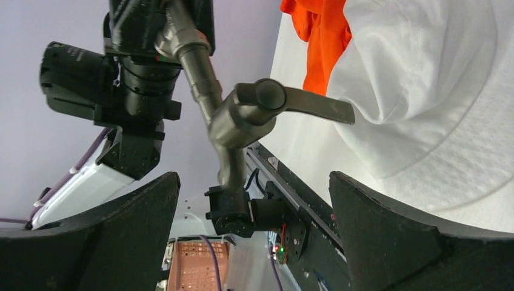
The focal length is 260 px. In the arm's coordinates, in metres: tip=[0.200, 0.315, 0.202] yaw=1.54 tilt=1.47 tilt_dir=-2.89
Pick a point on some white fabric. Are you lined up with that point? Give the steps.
White fabric: pixel (423, 72)
Spot straight below the gripper: (470, 196)
Error right in the picture ≈ 0.023 m, ignoring height (the point only appears left of the landing spot because of the viewpoint)
Error up in the picture ≈ 0.091 m
Picture right, in the arm's axes = (cos(yaw), sin(yaw)) = (cos(1.54), sin(1.54)) = (0.031, 1.000)
Picture up, in the arm's axes = (-sin(yaw), cos(yaw)) = (-1.000, 0.031)
Move = error right × picture right + error up × picture up = 0.023 × (0.031, 1.000) + 0.091 × (-1.000, 0.031) = (-0.090, 0.026) m
Target = tip + move = (0.200, 0.315) + (-0.090, 0.026) = (0.110, 0.341) m
Distance to move = √((-0.090)² + 0.026²) = 0.094 m
Lined up (within 0.02 m)? 0.094 ≥ 0.02, so no
